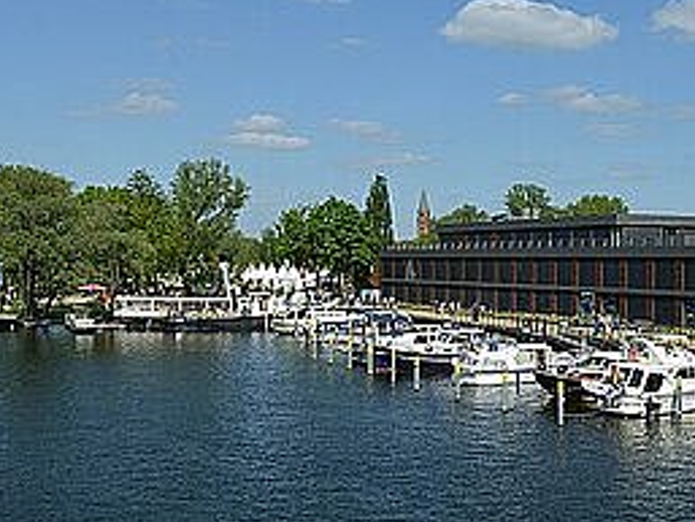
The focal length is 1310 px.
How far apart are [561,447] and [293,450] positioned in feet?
35.9

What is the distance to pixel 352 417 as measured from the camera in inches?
2527

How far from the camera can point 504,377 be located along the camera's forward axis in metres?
76.9

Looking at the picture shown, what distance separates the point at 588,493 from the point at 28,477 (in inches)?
788

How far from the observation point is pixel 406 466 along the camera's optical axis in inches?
1938

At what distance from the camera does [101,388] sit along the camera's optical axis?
78838mm

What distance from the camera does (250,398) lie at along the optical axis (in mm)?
72970

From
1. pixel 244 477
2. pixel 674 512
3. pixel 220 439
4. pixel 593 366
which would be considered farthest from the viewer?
pixel 593 366

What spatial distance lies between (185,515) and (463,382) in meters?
37.1

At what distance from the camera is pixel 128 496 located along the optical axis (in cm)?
4489

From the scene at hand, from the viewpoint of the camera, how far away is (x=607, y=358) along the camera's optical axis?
69.1 metres

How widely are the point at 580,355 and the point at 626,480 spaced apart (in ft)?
99.5

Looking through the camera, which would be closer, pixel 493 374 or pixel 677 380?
pixel 677 380

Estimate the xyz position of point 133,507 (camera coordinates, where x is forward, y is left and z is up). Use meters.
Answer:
(43.06, 6.75, -7.88)

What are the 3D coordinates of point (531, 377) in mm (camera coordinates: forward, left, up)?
(77664, -10997, -6990)

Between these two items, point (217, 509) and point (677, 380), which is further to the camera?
point (677, 380)

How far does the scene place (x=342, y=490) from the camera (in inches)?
1767

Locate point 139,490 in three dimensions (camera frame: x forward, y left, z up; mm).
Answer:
(45742, 6988, -7819)

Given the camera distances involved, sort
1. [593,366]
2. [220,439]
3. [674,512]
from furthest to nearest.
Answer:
[593,366] → [220,439] → [674,512]

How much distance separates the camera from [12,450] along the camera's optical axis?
54.7m

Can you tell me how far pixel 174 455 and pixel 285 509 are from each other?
1188 cm

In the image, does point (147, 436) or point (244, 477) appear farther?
point (147, 436)

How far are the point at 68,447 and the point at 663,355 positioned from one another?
29.5 metres
